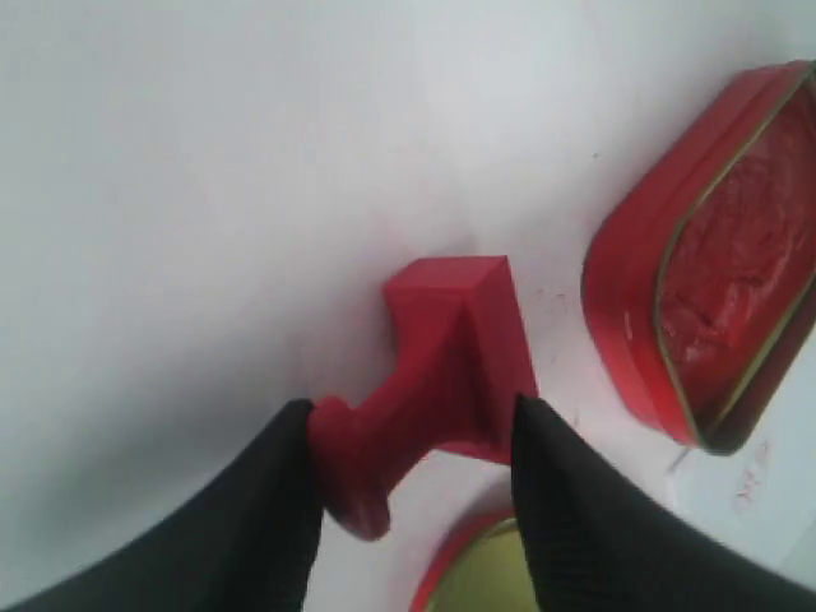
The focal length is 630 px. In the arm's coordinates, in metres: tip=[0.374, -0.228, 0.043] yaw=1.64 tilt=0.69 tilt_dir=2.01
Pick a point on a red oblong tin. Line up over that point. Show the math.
Red oblong tin: pixel (698, 341)
Where the gripper would land: (414, 445)
Offset right in the image ~ 0.124 m
Offset up in the image ~ 0.001 m
Image right, in the arm's axes = (cos(yaw), sin(yaw)) = (cos(1.64), sin(1.64)) = (-0.069, 0.998)
Image up, in the arm's axes = (-sin(yaw), cos(yaw)) = (-0.998, -0.069)
Move = offset right * image right + offset up * image up = 0.124 * (-0.069, 0.998) + 0.001 * (-0.998, -0.069) = (-0.010, 0.124) m
Goal = tip + move = (0.374, -0.228) + (-0.010, 0.124) = (0.364, -0.104) m
Length of the move = sqrt((-0.010)**2 + 0.124**2) = 0.124 m
Lined up before the move (within 0.02 m)? 0.124 >= 0.02, so no
